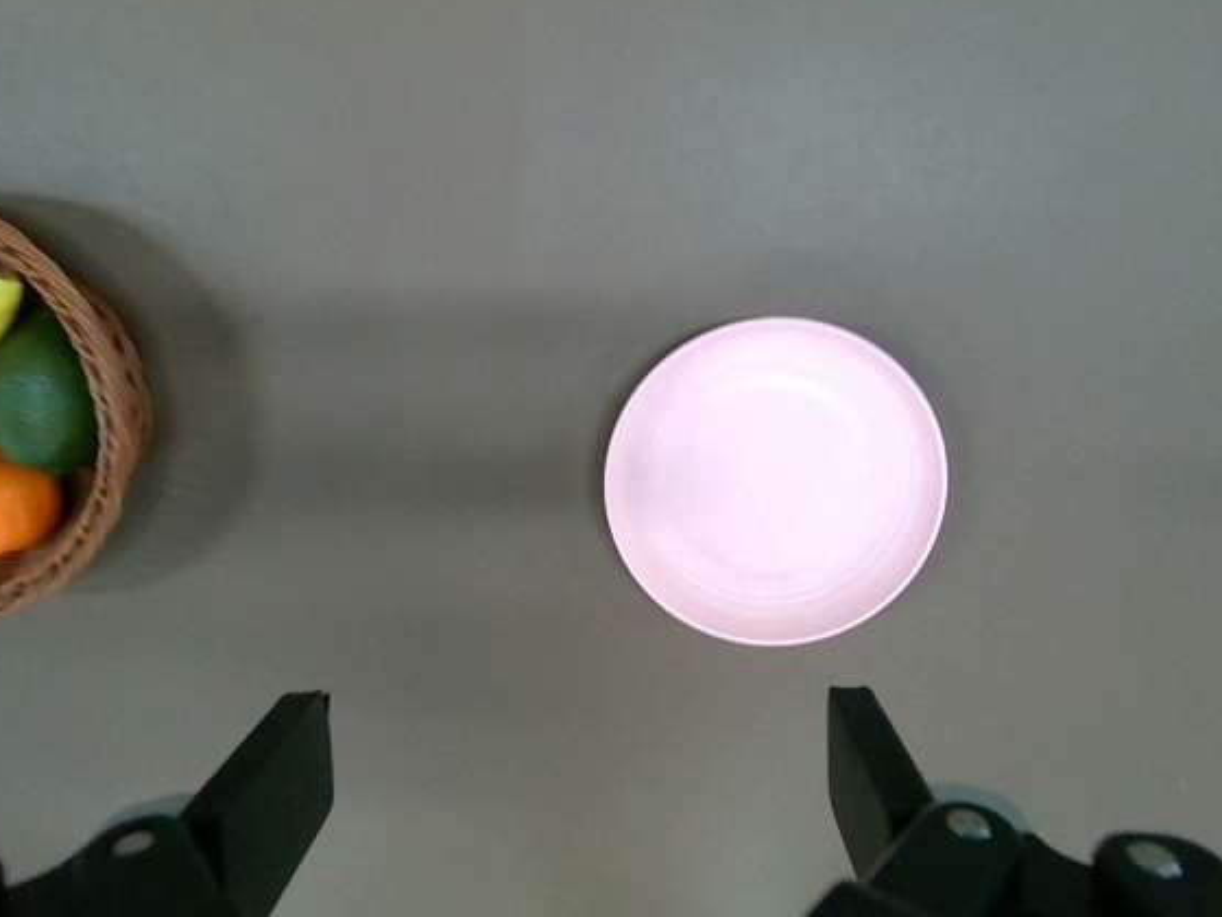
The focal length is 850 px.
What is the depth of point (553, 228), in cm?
48.8
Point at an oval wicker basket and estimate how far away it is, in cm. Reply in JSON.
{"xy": [3, 584], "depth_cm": 48.0}
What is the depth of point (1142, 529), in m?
0.507
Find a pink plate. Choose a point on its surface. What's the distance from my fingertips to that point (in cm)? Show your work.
Where the fingertips would meet: at (580, 704), depth ≈ 16.4 cm
Pink plate: at (777, 448), depth ≈ 50.1 cm
Ahead = object depth - fingertip depth = 50.1 - 16.4 = 33.7 cm
Right of the fingertips ≈ 9.5 cm
Down from the fingertips ≈ -2.9 cm
Distance = sqrt(ahead^2 + right^2 + down^2) = sqrt(33.7^2 + 9.5^2 + (-2.9)^2) = 35.1 cm
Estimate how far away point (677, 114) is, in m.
0.472
